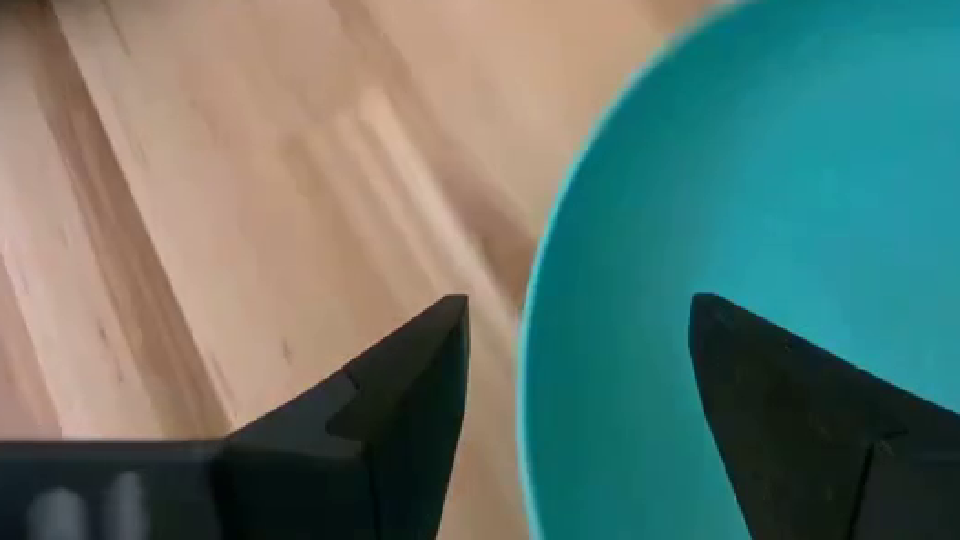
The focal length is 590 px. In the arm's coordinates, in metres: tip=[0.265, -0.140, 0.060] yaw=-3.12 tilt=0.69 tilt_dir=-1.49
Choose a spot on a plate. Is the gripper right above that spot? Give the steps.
Plate: pixel (822, 234)
Spot straight below the gripper: (581, 355)
Offset right in the picture ≈ 0.078 m
Offset up in the picture ≈ 0.039 m
Picture right, in the arm's axes = (cos(yaw), sin(yaw)) = (cos(-3.12), sin(-3.12)) = (-1.000, -0.022)
Picture up, in the arm's axes = (-sin(yaw), cos(yaw)) = (0.022, -1.000)
Move = offset right × picture right + offset up × picture up = 0.078 × (-1.000, -0.022) + 0.039 × (0.022, -1.000) = (-0.077, -0.041) m
Target = tip + move = (0.265, -0.140) + (-0.077, -0.041) = (0.188, -0.181) m
Distance to move = √((-0.077)² + (-0.041)²) = 0.087 m
Lined up (within 0.02 m)? 0.087 ≥ 0.02, so no
